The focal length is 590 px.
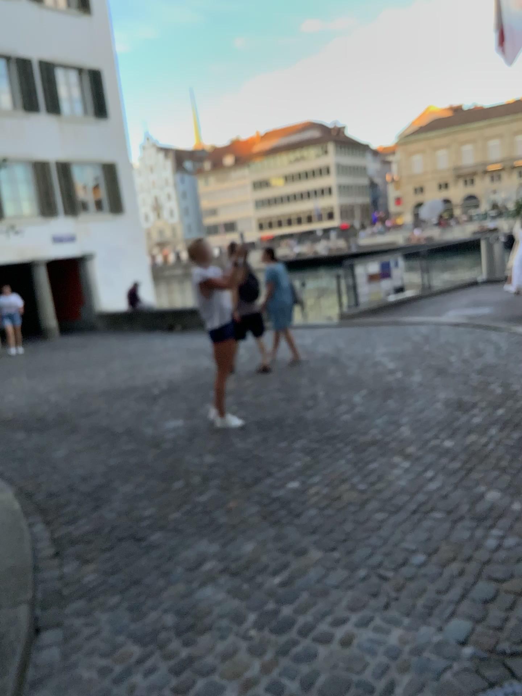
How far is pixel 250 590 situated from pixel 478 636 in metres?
0.97

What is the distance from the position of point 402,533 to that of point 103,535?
66.5 inches

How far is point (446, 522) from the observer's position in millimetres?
3062

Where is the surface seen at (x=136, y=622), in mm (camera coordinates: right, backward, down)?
(-524, -2494, 1195)

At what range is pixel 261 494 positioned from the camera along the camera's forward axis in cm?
370

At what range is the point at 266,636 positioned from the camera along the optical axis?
7.47 ft

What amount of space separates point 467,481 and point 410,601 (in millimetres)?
1339

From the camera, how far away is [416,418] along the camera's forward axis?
16.0 ft

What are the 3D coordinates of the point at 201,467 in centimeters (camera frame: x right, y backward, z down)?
(-43, -436, 94)

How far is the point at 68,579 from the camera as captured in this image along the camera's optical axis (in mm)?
2957

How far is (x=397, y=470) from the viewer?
3.84 metres

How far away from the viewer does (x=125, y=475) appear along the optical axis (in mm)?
4371

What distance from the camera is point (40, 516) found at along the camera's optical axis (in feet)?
12.5

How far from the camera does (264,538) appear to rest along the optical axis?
3109mm

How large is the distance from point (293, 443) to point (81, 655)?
2.58 m

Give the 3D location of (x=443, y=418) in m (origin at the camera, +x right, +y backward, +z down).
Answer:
(1.50, -4.81, 0.64)
